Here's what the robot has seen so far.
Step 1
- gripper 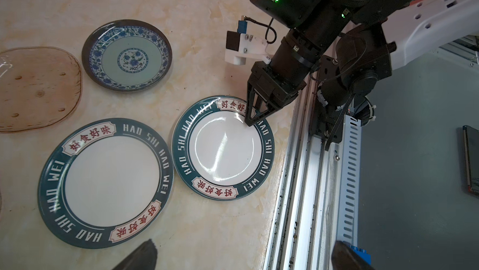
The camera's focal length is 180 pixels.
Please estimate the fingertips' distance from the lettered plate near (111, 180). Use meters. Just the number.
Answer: 0.282
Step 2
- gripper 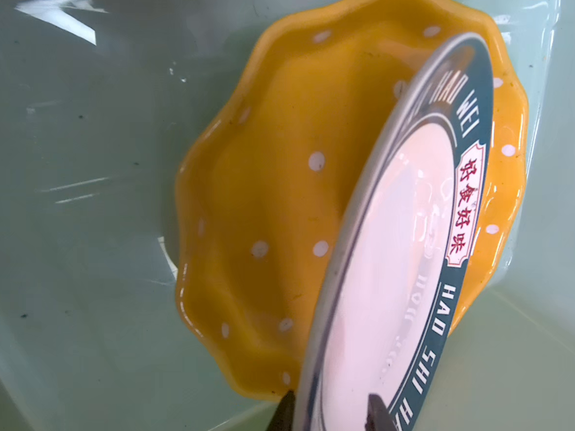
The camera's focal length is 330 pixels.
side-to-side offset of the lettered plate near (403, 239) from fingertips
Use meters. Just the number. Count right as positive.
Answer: +0.030
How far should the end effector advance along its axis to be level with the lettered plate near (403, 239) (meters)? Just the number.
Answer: 0.051
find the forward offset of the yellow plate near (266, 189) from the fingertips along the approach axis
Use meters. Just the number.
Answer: 0.064
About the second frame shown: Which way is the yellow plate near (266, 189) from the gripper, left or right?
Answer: left
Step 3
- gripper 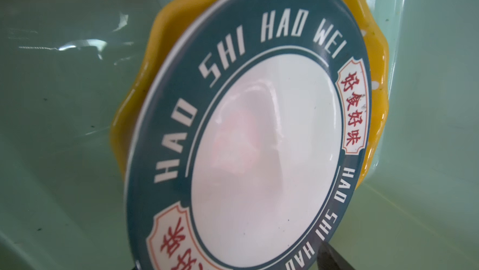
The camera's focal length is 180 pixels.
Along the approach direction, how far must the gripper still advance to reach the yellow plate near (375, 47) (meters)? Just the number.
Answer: 0.078
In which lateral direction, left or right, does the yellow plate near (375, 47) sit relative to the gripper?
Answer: right
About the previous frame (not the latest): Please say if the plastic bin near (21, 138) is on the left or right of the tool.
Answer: left
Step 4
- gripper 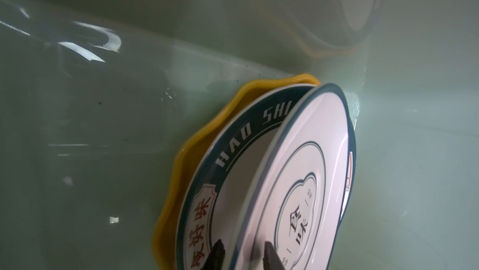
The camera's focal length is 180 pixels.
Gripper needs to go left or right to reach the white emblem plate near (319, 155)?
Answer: right
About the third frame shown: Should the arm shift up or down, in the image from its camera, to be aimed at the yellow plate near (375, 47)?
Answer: up
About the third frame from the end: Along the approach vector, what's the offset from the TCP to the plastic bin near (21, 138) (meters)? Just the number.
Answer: 0.045
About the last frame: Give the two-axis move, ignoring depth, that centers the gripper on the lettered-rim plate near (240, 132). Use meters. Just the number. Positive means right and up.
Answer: +0.000, +0.048
